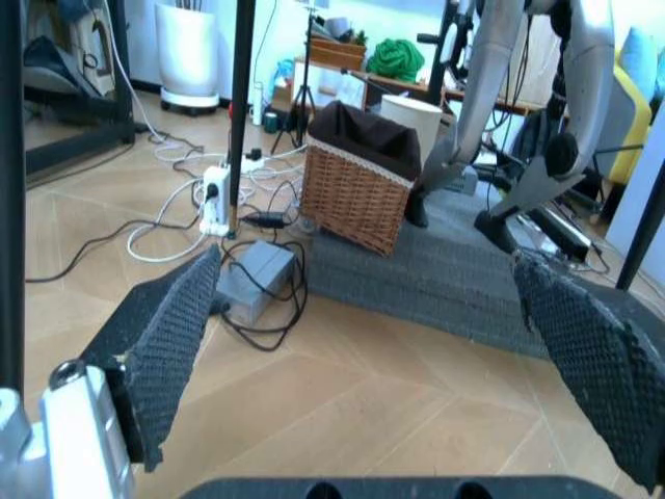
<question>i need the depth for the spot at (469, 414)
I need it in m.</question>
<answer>About 0.747 meters.</answer>
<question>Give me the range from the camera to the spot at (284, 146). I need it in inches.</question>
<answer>About 81.6 inches.</answer>
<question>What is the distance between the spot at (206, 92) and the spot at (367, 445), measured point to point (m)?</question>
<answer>About 2.180 meters.</answer>
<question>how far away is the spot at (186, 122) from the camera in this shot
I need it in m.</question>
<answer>About 2.153 meters.</answer>
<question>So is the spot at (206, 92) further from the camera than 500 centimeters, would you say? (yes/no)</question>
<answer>No.</answer>
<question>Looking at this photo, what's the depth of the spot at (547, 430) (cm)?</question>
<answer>About 74.4 centimeters.</answer>
